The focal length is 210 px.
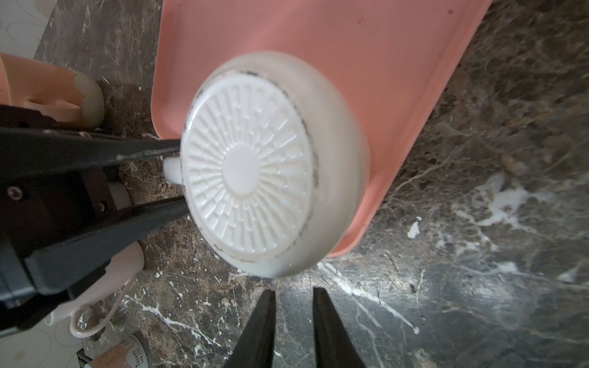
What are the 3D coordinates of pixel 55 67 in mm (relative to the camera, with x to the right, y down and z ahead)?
(-342, -154, 295)

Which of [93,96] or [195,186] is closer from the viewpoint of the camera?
[195,186]

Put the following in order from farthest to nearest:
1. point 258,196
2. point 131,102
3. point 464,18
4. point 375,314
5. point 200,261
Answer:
point 131,102
point 200,261
point 375,314
point 464,18
point 258,196

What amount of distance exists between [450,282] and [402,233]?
0.126ft

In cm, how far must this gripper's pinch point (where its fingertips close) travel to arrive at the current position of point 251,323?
2.7

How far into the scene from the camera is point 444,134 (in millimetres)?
122

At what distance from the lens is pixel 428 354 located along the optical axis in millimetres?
141

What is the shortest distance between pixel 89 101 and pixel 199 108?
0.36 metres

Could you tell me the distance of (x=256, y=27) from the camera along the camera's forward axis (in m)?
0.17

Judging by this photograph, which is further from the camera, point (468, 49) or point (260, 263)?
point (468, 49)

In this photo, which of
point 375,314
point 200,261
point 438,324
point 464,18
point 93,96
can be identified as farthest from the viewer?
point 93,96

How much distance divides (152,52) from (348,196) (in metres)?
0.31

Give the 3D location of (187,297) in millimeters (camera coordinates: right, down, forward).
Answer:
(-144, 146, 279)

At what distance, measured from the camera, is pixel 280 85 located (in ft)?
0.23

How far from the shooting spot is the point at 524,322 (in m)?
0.12

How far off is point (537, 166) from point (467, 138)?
3.3cm

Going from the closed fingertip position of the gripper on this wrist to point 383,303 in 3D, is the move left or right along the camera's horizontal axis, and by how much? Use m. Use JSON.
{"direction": "right", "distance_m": 0.067}

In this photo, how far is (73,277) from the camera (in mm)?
100

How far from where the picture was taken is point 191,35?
0.700 ft

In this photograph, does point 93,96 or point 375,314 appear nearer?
point 375,314

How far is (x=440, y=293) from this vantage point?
0.437ft

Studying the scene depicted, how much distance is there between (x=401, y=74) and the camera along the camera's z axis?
0.13m

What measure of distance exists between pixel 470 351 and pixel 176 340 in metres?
0.36

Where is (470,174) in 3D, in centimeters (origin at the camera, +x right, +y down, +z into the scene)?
(10.2, -0.4, 11.9)

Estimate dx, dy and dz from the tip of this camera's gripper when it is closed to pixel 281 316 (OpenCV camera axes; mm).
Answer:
(-12, 72, 107)

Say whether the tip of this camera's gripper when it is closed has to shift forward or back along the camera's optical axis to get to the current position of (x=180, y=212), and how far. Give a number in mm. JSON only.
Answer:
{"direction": "forward", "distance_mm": 26}
